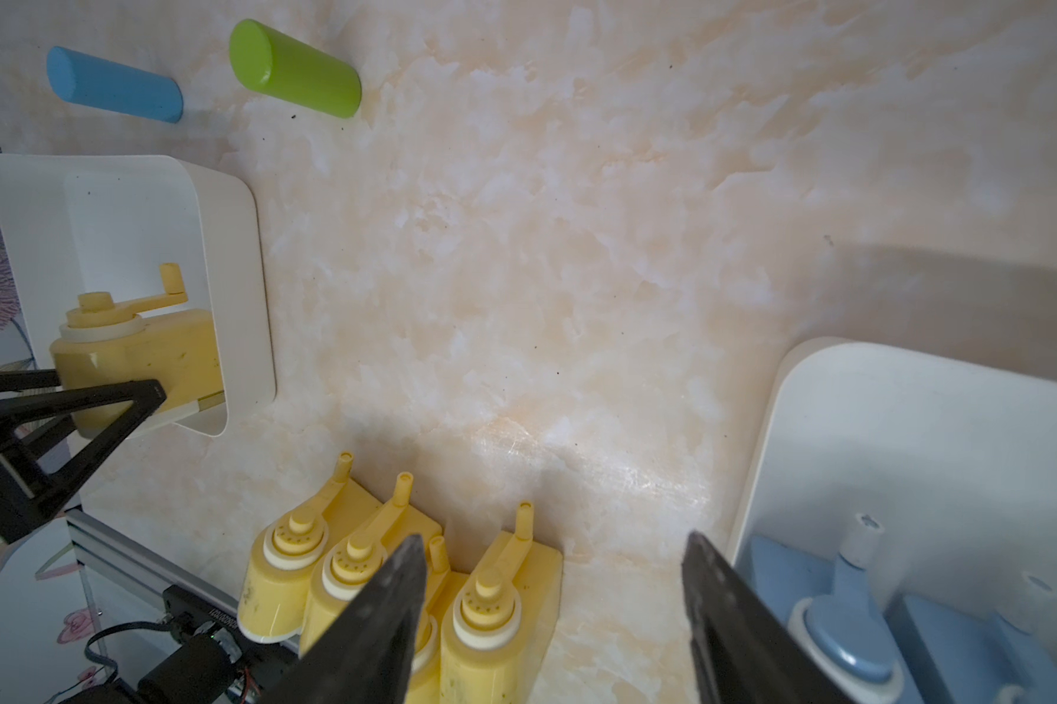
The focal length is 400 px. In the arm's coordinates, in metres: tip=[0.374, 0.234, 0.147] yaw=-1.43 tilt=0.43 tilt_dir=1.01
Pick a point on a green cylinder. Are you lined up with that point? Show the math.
Green cylinder: pixel (281, 68)
Where the gripper would land: (637, 389)
Offset right in the image ~ -0.174 m
Offset up in the image ~ 0.153 m
Image right, in the arm's axes = (cos(yaw), sin(yaw)) = (cos(-1.43), sin(-1.43)) = (0.140, -0.990)
Image up, in the arm's axes = (-sin(yaw), cos(yaw)) = (0.990, 0.140)
Move = offset right * image right + offset up * image up = -0.174 * (0.140, -0.990) + 0.153 * (0.990, 0.140) = (0.127, 0.194) m
Goal = tip + move = (0.374, 0.234) + (0.127, 0.194) = (0.501, 0.428) m
Distance to move = sqrt(0.127**2 + 0.194**2) = 0.232 m
Lined up (within 0.02 m)? 0.232 >= 0.02, so no
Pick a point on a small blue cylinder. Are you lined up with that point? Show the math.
Small blue cylinder: pixel (88, 80)
Where the gripper would land: (637, 389)
Offset right in the image ~ -0.343 m
Offset up in the image ~ 0.169 m
Image right, in the arm's axes = (cos(yaw), sin(yaw)) = (cos(-1.43), sin(-1.43)) = (0.140, -0.990)
Image up, in the arm's axes = (-sin(yaw), cos(yaw)) = (0.990, 0.140)
Move = offset right * image right + offset up * image up = -0.343 * (0.140, -0.990) + 0.169 * (0.990, 0.140) = (0.119, 0.363) m
Goal = tip + move = (0.374, 0.234) + (0.119, 0.363) = (0.493, 0.597) m
Distance to move = sqrt(0.119**2 + 0.363**2) = 0.382 m
Lined up (within 0.02 m)? 0.382 >= 0.02, so no
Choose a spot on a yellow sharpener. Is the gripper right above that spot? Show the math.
Yellow sharpener: pixel (288, 547)
Where the gripper would land: (637, 389)
Offset right in the image ~ -0.195 m
Offset up in the image ~ -0.095 m
Image right, in the arm's axes = (cos(yaw), sin(yaw)) = (cos(-1.43), sin(-1.43)) = (0.140, -0.990)
Image up, in the arm's axes = (-sin(yaw), cos(yaw)) = (0.990, 0.140)
Move = offset right * image right + offset up * image up = -0.195 * (0.140, -0.990) + (-0.095) * (0.990, 0.140) = (-0.121, 0.180) m
Goal = tip + move = (0.374, 0.234) + (-0.121, 0.180) = (0.253, 0.414) m
Distance to move = sqrt((-0.121)**2 + 0.180**2) = 0.217 m
Lined up (within 0.02 m)? 0.217 >= 0.02, so no
